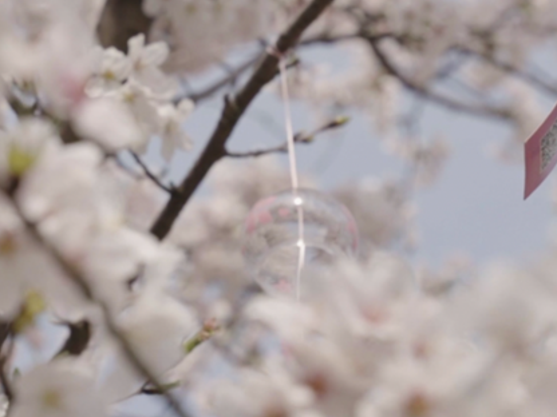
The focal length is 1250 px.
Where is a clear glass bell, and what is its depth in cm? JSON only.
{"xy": [283, 238], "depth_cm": 84.6}
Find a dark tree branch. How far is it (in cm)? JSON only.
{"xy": [300, 26], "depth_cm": 95.9}
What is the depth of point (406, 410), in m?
0.494
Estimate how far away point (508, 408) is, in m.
0.482
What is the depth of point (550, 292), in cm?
46.3
